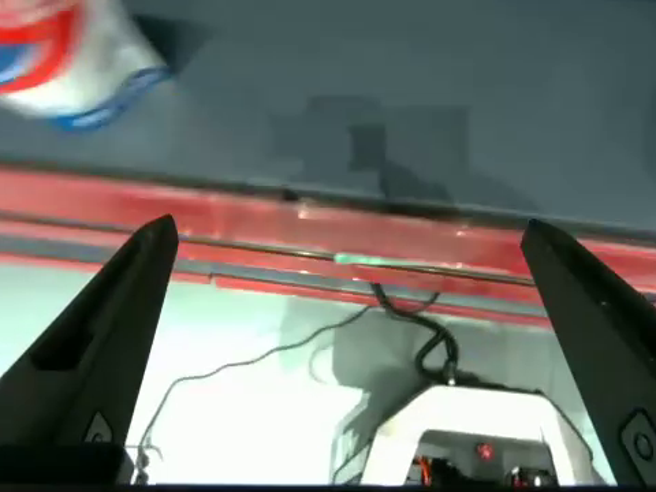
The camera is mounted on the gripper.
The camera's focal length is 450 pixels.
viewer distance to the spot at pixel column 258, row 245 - 10.9 inches.
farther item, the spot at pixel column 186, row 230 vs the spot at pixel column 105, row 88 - The spot at pixel column 186, row 230.
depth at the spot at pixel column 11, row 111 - 10.1 inches.
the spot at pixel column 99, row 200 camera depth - 10.1 inches.
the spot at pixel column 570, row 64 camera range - 10.1 inches.
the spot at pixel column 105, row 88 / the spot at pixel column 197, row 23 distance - 2.9 inches.
